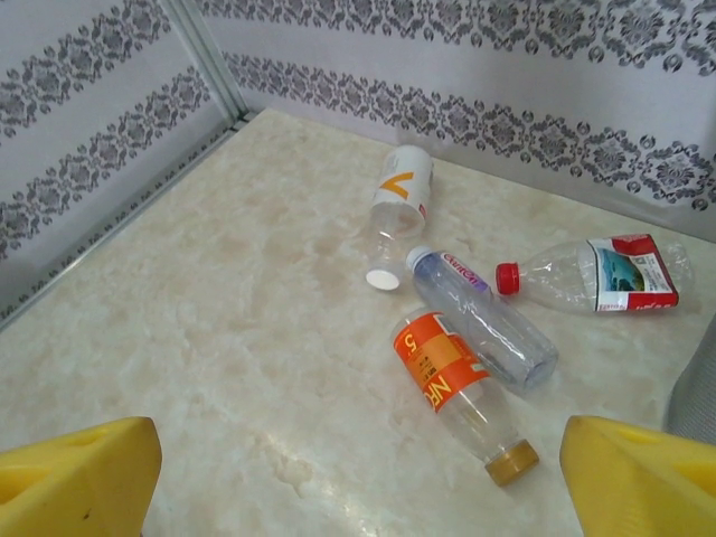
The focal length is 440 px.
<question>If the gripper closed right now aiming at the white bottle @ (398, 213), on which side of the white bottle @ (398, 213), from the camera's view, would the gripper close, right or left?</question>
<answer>Left</answer>
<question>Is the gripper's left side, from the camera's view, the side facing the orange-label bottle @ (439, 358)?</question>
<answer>No</answer>
